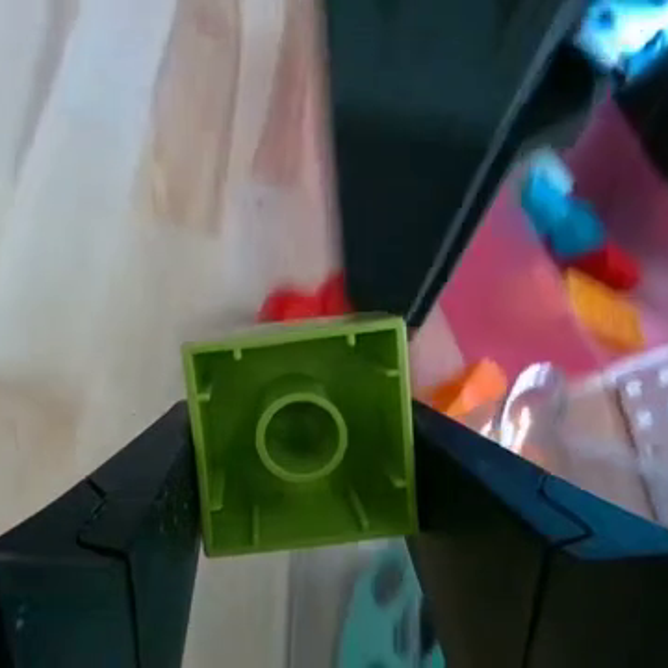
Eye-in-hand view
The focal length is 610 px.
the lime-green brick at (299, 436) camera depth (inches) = 4
